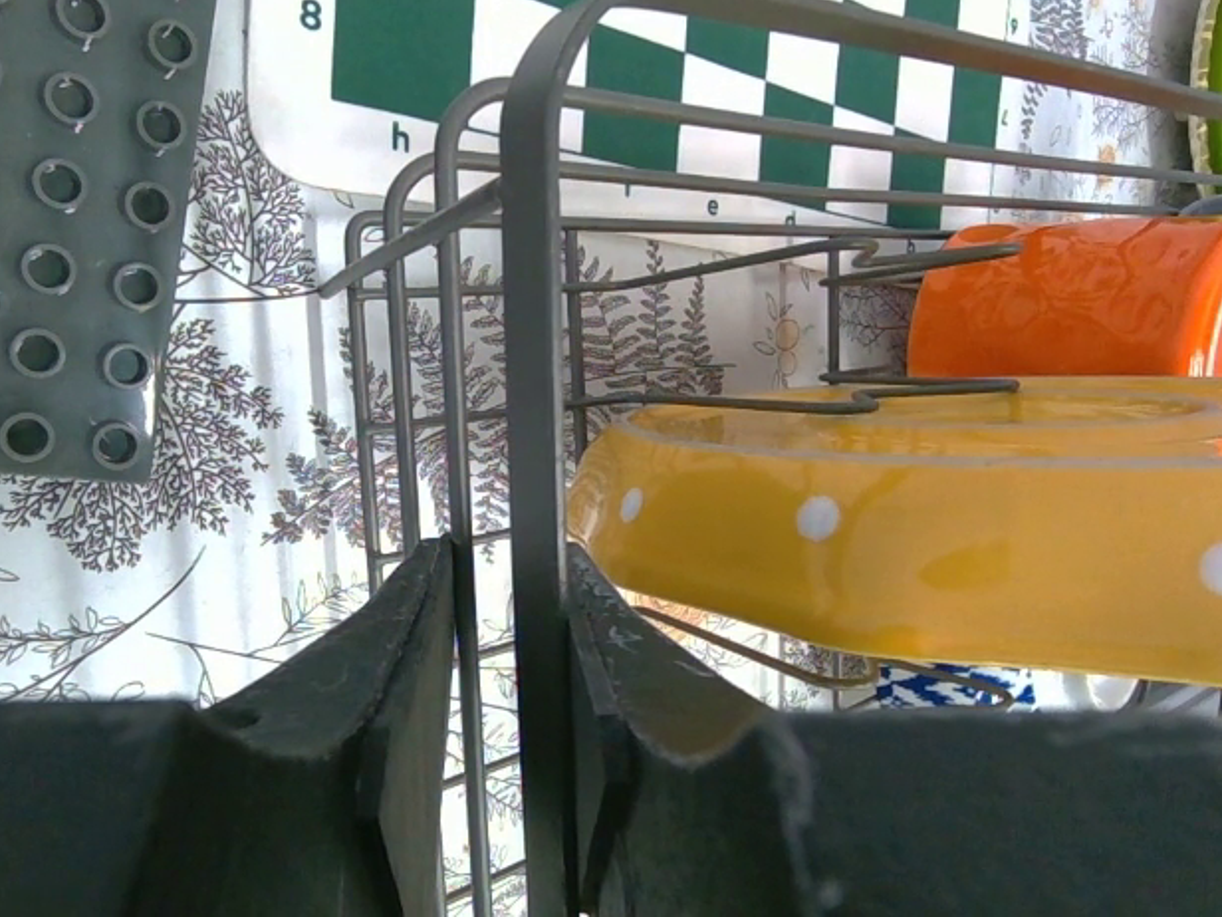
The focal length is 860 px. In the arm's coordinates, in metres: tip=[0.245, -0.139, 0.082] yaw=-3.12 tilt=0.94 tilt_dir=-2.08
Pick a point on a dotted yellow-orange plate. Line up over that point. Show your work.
Dotted yellow-orange plate: at (1082, 524)
Where the gripper would land: (336, 499)
Offset right in the picture ≈ 0.040 m
Offset up in the picture ≈ 0.013 m (measured parallel to the ground, though from here the point appears below the landing spot)
Picture right, in the arm's axes = (cos(yaw), sin(yaw)) = (cos(-3.12), sin(-3.12)) = (-1.000, -0.022)
Picture up, in the arm's axes = (-sin(yaw), cos(yaw)) = (0.022, -1.000)
Move = offset right × picture right + offset up × picture up = 0.040 × (-1.000, -0.022) + 0.013 × (0.022, -1.000) = (-0.040, -0.014) m
New position = tip + move = (0.245, -0.139) + (-0.040, -0.014) = (0.205, -0.153) m
Distance to move = √((-0.040)² + (-0.014)²) = 0.042 m
Lined up to begin with (within 0.02 m)? 0.042 ≥ 0.02, so no
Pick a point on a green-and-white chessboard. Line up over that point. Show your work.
Green-and-white chessboard: at (373, 34)
Where the gripper would land: (336, 499)
Offset right in the picture ≈ 0.010 m
Offset up in the picture ≈ 0.111 m
Picture right, in the arm's axes = (cos(yaw), sin(yaw)) = (cos(-3.12), sin(-3.12)) = (-1.000, -0.022)
Picture up, in the arm's axes = (-sin(yaw), cos(yaw)) = (0.022, -1.000)
Move = offset right × picture right + offset up × picture up = 0.010 × (-1.000, -0.022) + 0.111 × (0.022, -1.000) = (-0.008, -0.111) m
New position = tip + move = (0.245, -0.139) + (-0.008, -0.111) = (0.237, -0.250) m
Distance to move = √((-0.008)² + (-0.111)²) = 0.111 m
Lined up to begin with (within 0.02 m)? 0.111 ≥ 0.02, so no
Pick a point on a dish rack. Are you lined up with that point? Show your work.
Dish rack: at (514, 207)
Where the gripper would land: (336, 499)
Offset right in the picture ≈ -0.024 m (measured parallel to the ground, though from here the point appears right of the landing spot)
Offset up in the picture ≈ 0.052 m
Picture right, in the arm's axes = (cos(yaw), sin(yaw)) = (cos(-3.12), sin(-3.12)) = (-1.000, -0.022)
Picture up, in the arm's axes = (-sin(yaw), cos(yaw)) = (0.022, -1.000)
Move = offset right × picture right + offset up × picture up = -0.024 × (-1.000, -0.022) + 0.052 × (0.022, -1.000) = (0.025, -0.051) m
New position = tip + move = (0.245, -0.139) + (0.025, -0.051) = (0.270, -0.190) m
Distance to move = √(0.025² + (-0.051)²) = 0.057 m
Lined up (within 0.02 m)? 0.057 ≥ 0.02, so no
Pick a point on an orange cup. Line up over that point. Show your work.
Orange cup: at (1127, 296)
Where the gripper would land: (336, 499)
Offset right in the picture ≈ 0.211 m
Offset up in the picture ≈ 0.053 m
Picture right, in the arm's axes = (cos(yaw), sin(yaw)) = (cos(-3.12), sin(-3.12)) = (-1.000, -0.022)
Picture up, in the arm's axes = (-sin(yaw), cos(yaw)) = (0.022, -1.000)
Move = offset right × picture right + offset up × picture up = 0.211 × (-1.000, -0.022) + 0.053 × (0.022, -1.000) = (-0.210, -0.058) m
New position = tip + move = (0.245, -0.139) + (-0.210, -0.058) = (0.035, -0.197) m
Distance to move = √((-0.210)² + (-0.058)²) = 0.218 m
Lined up to begin with (within 0.02 m)? 0.218 ≥ 0.02, so no
